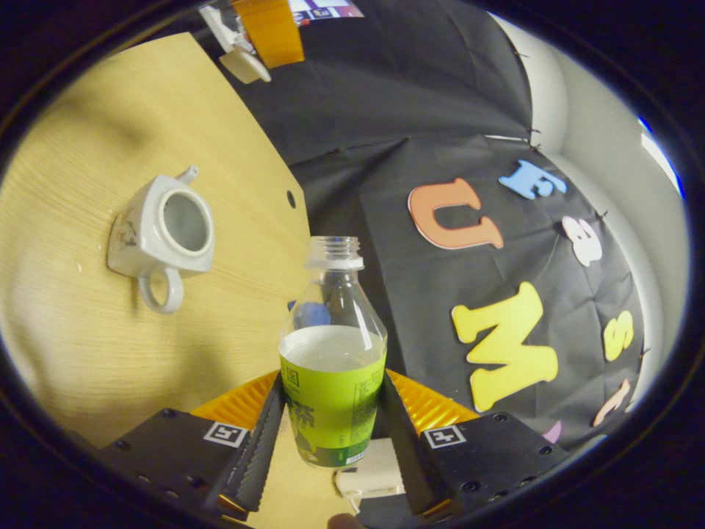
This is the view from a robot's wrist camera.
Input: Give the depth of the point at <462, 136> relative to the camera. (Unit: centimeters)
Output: Approximately 94.6 centimeters.
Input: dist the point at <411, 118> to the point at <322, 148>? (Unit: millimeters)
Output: Approximately 426 millimeters.
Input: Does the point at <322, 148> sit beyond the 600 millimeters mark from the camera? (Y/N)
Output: Y.
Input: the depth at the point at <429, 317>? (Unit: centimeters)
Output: Approximately 58.9 centimeters.
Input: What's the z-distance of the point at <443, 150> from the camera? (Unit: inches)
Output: Approximately 35.1 inches.
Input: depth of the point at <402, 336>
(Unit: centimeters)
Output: Approximately 57.3 centimeters.
